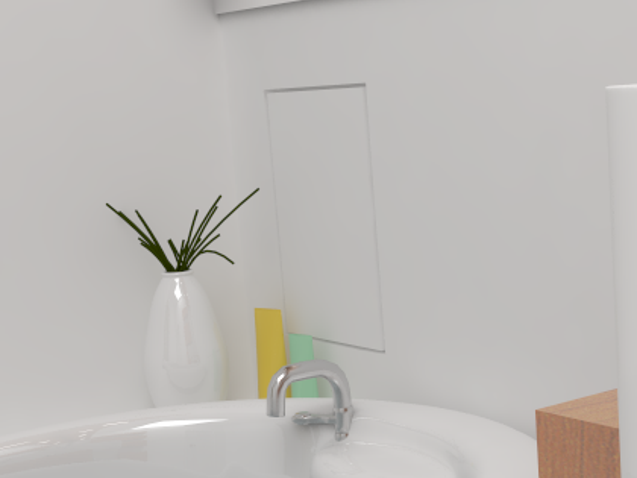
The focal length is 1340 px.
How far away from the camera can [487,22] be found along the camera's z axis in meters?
1.44

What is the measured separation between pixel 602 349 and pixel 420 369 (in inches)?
12.7

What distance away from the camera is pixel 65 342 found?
71.6 inches

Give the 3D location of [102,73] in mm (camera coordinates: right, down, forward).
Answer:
(-282, -216, 1831)

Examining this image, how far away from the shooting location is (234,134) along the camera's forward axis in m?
1.93

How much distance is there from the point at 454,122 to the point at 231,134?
20.0 inches

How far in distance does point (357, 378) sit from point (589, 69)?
588 millimetres

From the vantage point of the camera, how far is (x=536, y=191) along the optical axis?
1405mm

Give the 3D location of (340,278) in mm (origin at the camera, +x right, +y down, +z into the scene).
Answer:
(29, 51, 1744)

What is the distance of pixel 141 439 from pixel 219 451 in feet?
0.30

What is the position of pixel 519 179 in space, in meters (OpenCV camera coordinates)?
(0.21, -0.06, 1.42)

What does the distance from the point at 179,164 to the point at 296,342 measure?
307mm

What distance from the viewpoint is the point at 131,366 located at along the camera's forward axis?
1.87 metres

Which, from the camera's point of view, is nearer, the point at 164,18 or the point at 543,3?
the point at 543,3

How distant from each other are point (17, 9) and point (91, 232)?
30 centimetres

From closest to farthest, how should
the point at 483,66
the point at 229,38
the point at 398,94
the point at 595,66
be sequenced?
the point at 595,66 → the point at 483,66 → the point at 398,94 → the point at 229,38

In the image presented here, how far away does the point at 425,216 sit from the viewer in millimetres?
1573

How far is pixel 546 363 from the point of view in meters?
1.42

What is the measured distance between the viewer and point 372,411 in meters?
1.53

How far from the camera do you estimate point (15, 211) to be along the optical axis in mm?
1775

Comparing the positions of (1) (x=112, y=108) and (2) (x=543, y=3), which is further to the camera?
(1) (x=112, y=108)

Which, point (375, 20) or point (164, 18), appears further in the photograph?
point (164, 18)

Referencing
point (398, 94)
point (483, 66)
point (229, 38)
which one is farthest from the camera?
point (229, 38)
